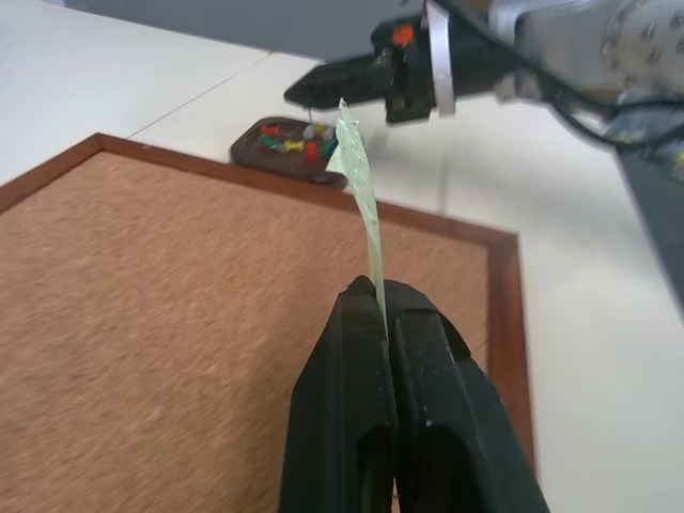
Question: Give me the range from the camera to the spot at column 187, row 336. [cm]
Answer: 17.4 cm

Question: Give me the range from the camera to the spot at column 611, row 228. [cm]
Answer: 28.9 cm

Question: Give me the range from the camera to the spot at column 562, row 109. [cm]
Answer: 24.7 cm

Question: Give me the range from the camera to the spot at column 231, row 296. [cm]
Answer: 19.4 cm

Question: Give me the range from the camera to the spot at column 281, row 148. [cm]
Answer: 31.2 cm

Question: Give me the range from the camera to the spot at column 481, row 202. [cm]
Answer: 29.1 cm

